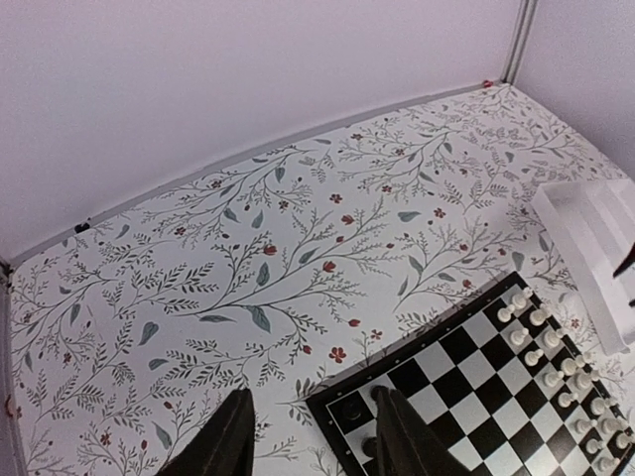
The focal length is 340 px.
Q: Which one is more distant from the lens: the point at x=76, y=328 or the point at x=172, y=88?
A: Given the point at x=76, y=328 and the point at x=172, y=88, the farther one from the lens is the point at x=172, y=88.
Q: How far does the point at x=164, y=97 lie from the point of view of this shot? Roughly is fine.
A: Seen from the camera, the point at x=164, y=97 lies at a depth of 405 millimetres.
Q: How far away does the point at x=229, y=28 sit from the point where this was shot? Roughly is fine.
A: From the viewpoint of this photo, the point at x=229, y=28 is 381 millimetres away.
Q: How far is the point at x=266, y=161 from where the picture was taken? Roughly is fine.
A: Along the camera's viewing axis, the point at x=266, y=161 is 504 millimetres out.
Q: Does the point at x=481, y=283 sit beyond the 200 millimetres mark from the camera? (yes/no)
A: Yes.
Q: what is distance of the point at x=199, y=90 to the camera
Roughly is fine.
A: As far as I can tell, the point at x=199, y=90 is 425 millimetres from the camera.
